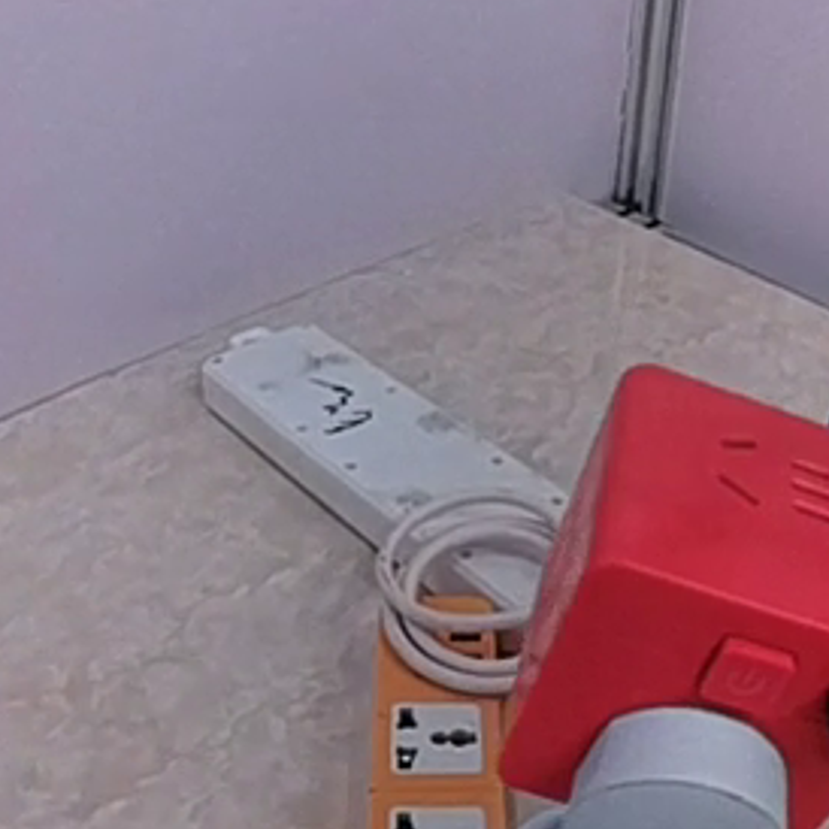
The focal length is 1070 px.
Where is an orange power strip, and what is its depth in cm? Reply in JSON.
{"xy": [437, 803], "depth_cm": 36.5}
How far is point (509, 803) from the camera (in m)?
0.373
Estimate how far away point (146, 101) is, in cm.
56.6
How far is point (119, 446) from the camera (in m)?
0.569
